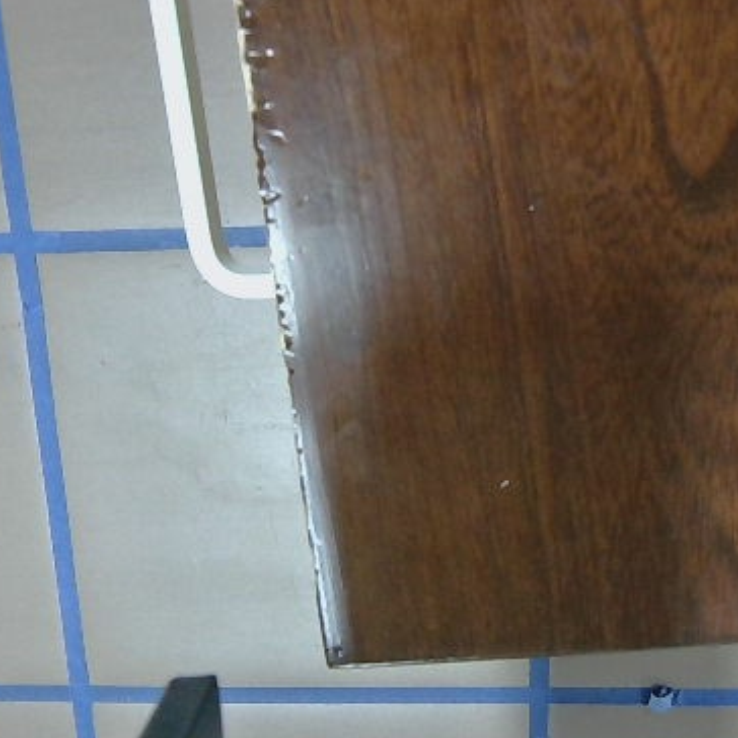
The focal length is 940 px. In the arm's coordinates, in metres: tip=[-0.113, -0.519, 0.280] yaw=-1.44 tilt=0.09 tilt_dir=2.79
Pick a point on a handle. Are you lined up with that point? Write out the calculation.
Handle: pixel (201, 230)
Spot straight below the gripper: (494, 524)
Gap right in the image ≈ -0.084 m
Gap up in the image ≈ 0.072 m
Image right, in the arm's axes = (cos(yaw), sin(yaw)) = (cos(-1.44), sin(-1.44)) = (0.130, -0.991)
Image up, in the arm's axes = (-sin(yaw), cos(yaw)) = (0.991, 0.130)
Move = gap right · image right + gap up · image up = -0.084 · (0.130, -0.991) + 0.072 · (0.991, 0.130) = (0.060, 0.093) m
Target = tip + move = (-0.113, -0.519) + (0.060, 0.093) = (-0.053, -0.426) m
Length of the move = √(0.060² + 0.093²) = 0.111 m
Lined up (within 0.02 m)? 0.111 ≥ 0.02, so no
